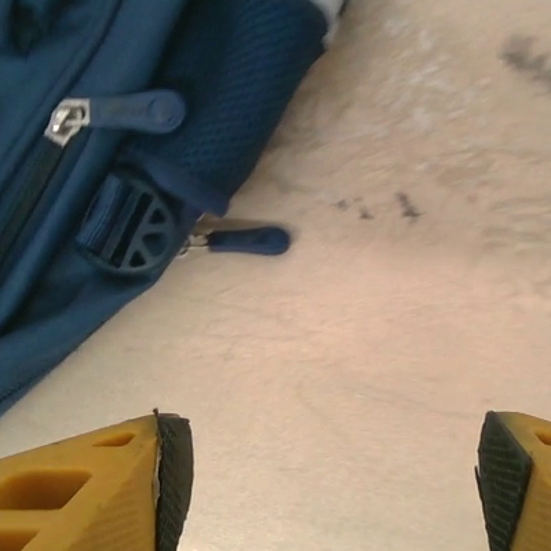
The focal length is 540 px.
What distance separates the buckle at (134, 226) from the camera? Answer: 0.173 metres
Do I correct left or right to get aligned with the buckle at (134, 226)? Answer: left
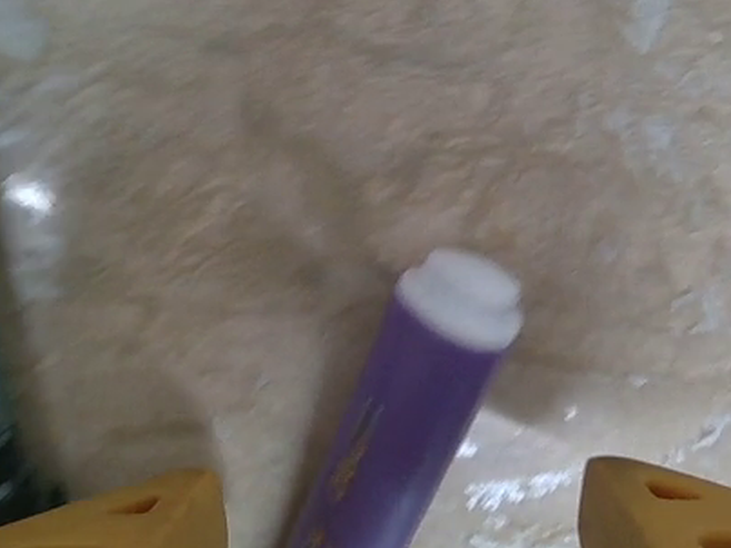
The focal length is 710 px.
What distance separates the purple marker from the camera? Answer: 0.084 metres
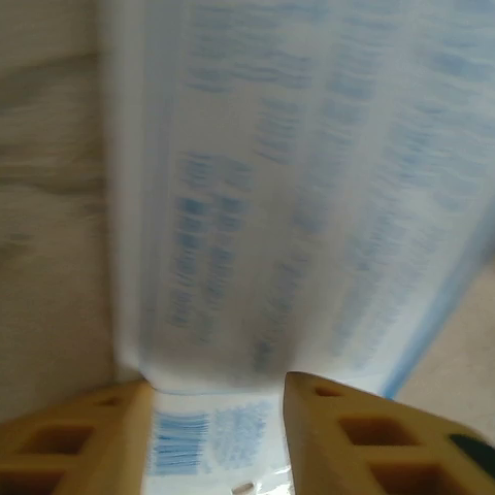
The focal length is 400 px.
What distance separates the white packet at (295, 206) from the camera? Answer: 0.076 metres
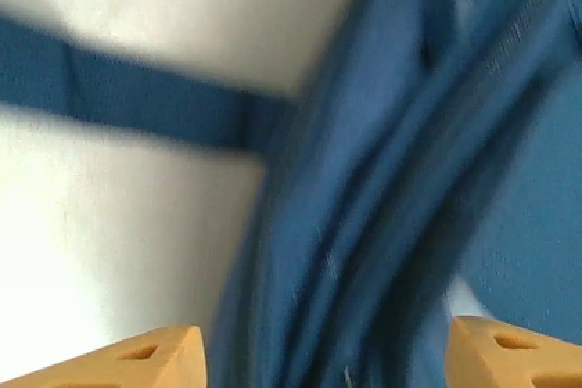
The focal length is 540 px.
What distance separates the loose strap at (58, 74) from the camera? Answer: 0.144 metres
